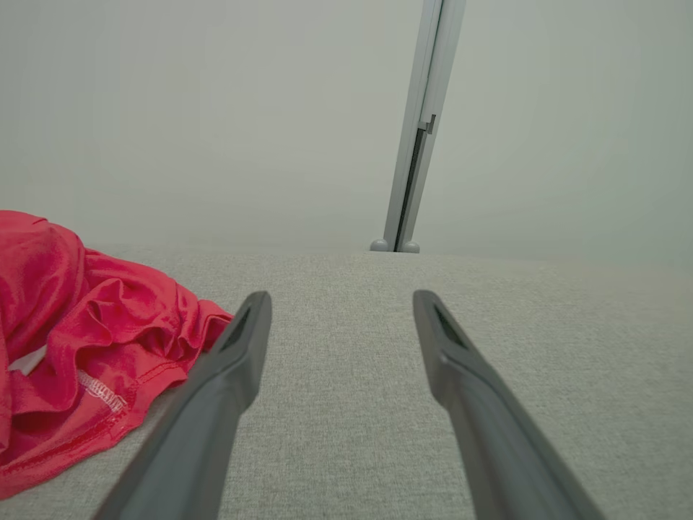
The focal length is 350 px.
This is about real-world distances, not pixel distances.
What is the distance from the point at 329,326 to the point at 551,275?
0.30 meters

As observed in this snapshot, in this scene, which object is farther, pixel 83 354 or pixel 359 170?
pixel 359 170

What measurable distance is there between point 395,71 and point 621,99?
0.45m

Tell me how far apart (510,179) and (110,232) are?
815 millimetres

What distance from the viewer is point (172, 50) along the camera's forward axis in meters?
0.57

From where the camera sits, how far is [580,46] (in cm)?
62.7

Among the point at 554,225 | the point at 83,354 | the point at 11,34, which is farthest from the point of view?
the point at 554,225

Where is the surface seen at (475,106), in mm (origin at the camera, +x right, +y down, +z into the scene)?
(238, -283, 662)

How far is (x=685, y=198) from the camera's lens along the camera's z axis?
31.25 inches

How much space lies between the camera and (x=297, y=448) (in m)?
0.19

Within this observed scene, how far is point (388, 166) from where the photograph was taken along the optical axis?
2.303 feet

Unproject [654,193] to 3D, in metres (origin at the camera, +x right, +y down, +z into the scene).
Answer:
(0.695, -0.152, 0.781)

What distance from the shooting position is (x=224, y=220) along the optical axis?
0.72 metres

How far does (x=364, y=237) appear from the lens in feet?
2.53

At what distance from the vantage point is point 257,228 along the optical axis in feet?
2.42

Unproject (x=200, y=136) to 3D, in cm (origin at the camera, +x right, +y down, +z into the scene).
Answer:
(-25.9, -21.9, 64.1)

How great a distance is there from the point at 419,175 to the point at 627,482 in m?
0.61

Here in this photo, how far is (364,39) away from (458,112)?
21.0cm

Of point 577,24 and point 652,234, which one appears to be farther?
point 652,234

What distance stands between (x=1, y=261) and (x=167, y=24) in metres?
0.52

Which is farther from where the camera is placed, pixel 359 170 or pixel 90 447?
pixel 359 170

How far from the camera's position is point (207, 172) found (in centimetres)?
67.3

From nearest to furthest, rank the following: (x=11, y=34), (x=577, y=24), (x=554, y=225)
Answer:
(x=11, y=34)
(x=577, y=24)
(x=554, y=225)
